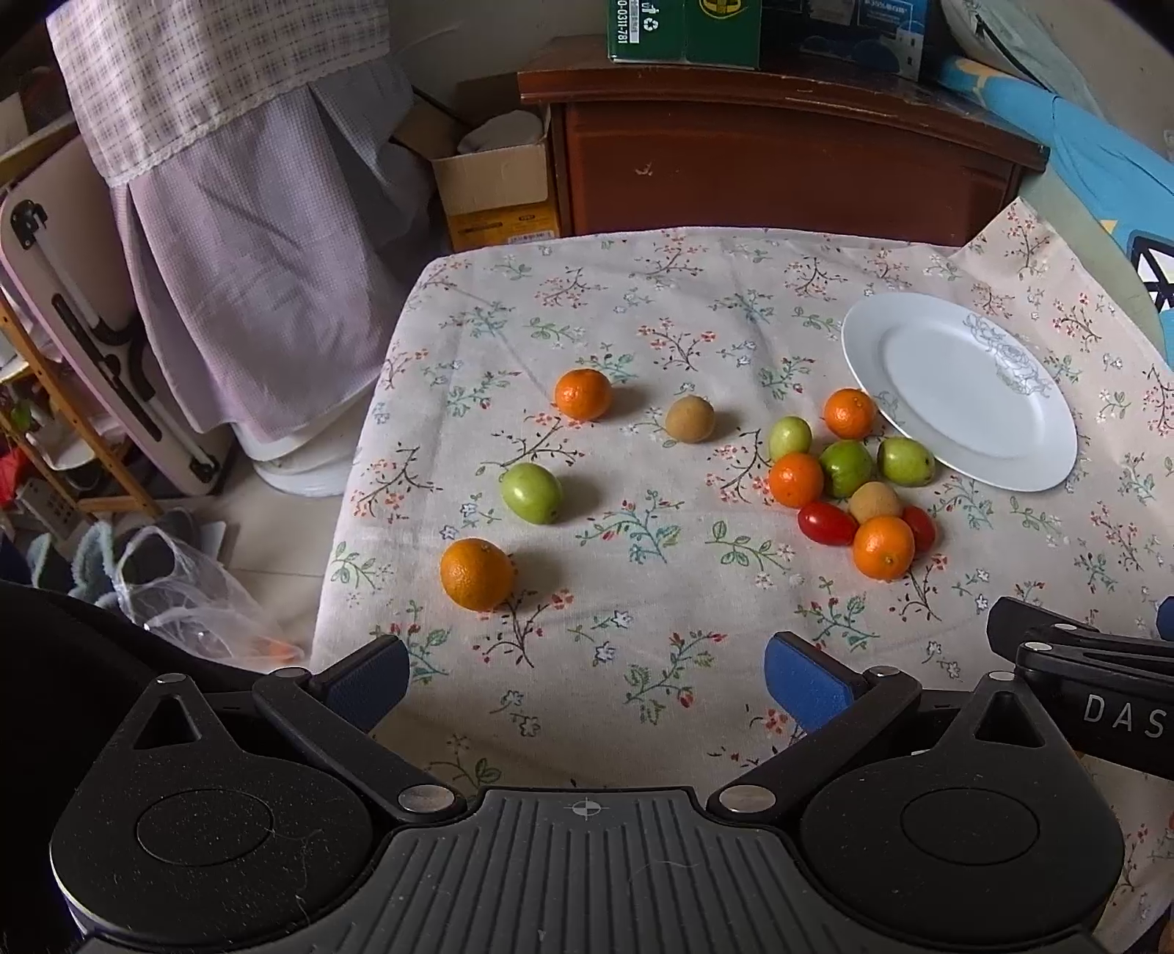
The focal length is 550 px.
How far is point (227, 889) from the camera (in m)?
0.038
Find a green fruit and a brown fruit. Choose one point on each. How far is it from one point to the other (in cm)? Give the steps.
Green fruit: pixel (530, 494), depth ≈ 27.3 cm
Brown fruit: pixel (690, 419), depth ≈ 30.0 cm
Difference in the image plane ≈ 9.6 cm
Depth difference = 30.0 - 27.3 = 2.7 cm
Total distance = sqrt(difference in the image plane^2 + depth difference^2) = sqrt(9.6^2 + 2.7^2) = 10.0 cm
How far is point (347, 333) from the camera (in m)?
0.564
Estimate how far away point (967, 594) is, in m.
0.242
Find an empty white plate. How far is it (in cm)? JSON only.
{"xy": [962, 390], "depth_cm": 32.8}
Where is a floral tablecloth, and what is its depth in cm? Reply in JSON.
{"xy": [661, 588], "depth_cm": 26.0}
